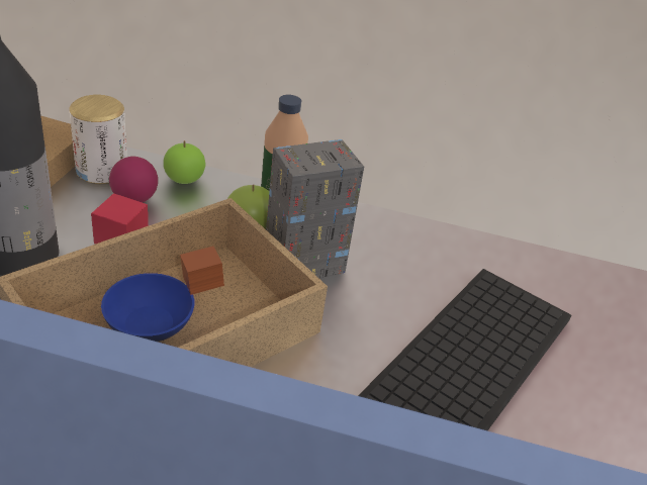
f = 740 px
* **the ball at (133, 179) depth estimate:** 1002 millimeters
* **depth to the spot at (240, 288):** 931 millimeters
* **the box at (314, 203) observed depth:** 883 millimeters
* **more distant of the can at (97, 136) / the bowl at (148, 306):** the can
